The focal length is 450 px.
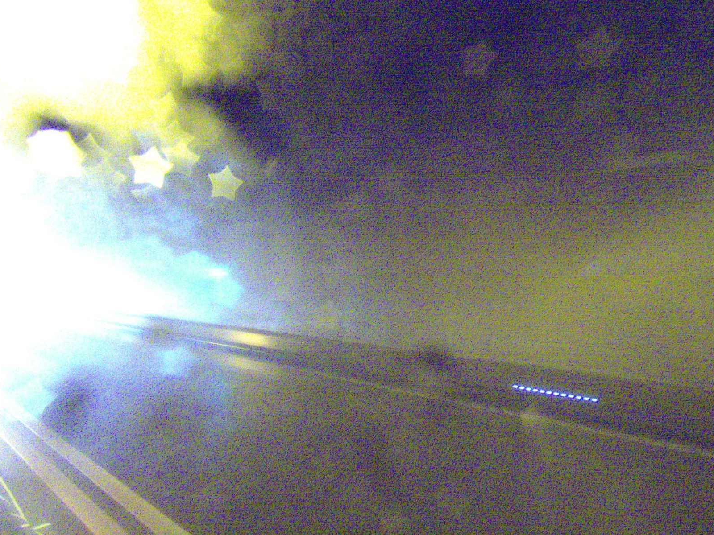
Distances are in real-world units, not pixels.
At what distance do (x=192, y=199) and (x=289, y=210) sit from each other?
12.9 ft

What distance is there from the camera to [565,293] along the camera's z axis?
19.4 ft

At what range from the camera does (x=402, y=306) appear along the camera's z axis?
766 cm

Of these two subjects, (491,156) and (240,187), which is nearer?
(491,156)

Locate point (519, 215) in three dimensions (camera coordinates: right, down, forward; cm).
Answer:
(234, -74, 640)

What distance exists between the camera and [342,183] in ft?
28.1

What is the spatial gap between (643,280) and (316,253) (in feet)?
19.0

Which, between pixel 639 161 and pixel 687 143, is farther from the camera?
pixel 639 161

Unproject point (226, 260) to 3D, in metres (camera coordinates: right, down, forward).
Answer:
(-3.38, -0.19, 11.48)

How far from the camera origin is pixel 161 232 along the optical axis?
539 inches

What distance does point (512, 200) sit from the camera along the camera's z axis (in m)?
6.44

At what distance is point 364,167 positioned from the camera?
8121 mm

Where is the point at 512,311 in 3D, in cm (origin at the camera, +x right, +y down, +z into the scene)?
(221, 61, 633)

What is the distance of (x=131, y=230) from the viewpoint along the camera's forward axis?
15188mm

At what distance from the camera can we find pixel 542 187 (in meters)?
6.12

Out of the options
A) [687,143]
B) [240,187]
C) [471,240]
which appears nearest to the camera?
[687,143]

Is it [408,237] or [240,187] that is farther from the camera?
[240,187]

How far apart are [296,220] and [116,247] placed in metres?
10.1

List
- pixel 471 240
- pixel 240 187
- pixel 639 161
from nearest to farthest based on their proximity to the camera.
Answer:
1. pixel 639 161
2. pixel 471 240
3. pixel 240 187

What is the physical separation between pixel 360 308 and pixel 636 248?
14.7ft

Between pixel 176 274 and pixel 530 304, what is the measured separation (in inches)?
407

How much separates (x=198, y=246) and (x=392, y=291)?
678 centimetres

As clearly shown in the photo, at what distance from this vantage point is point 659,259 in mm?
5245
